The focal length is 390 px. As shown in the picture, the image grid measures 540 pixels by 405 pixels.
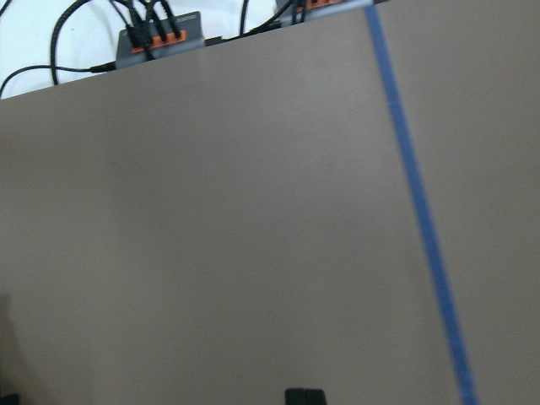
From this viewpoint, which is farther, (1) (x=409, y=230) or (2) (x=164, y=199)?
(2) (x=164, y=199)

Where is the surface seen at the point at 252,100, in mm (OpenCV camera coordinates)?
(-14, -78, 302)

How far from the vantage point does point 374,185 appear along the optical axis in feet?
0.910

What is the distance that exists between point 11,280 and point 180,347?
0.455ft

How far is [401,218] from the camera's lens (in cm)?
27.0

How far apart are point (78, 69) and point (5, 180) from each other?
0.634 feet

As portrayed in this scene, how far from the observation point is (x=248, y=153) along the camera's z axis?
0.293 metres

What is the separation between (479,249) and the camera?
26.0 cm

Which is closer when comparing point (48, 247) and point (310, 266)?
point (310, 266)

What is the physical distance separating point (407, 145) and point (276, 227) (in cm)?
11.2

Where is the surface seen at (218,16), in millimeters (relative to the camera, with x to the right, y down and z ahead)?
(-59, -205, 432)

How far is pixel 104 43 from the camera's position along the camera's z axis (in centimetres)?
45.3

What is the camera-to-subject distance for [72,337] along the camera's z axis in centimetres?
27.2

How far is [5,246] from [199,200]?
0.152 meters

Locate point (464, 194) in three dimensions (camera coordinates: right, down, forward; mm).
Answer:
(133, -5, 269)

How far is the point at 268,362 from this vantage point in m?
0.258

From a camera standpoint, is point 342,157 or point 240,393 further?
point 342,157

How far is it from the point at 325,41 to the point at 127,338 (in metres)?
0.264

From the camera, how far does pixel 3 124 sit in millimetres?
318

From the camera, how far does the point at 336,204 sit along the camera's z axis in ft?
0.910

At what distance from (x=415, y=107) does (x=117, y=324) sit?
0.864 ft
